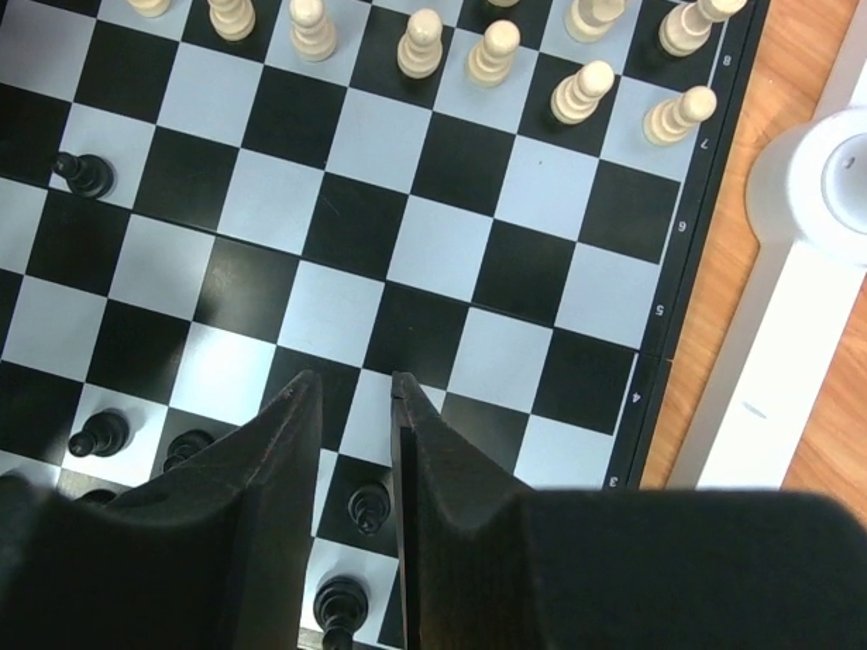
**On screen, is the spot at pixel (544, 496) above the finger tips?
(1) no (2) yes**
1

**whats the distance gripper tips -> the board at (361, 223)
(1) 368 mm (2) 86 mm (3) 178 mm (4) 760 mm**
2

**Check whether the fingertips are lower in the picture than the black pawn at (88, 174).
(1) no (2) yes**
2

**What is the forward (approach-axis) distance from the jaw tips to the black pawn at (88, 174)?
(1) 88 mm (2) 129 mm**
1

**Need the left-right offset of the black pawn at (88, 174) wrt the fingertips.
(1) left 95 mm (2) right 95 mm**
1

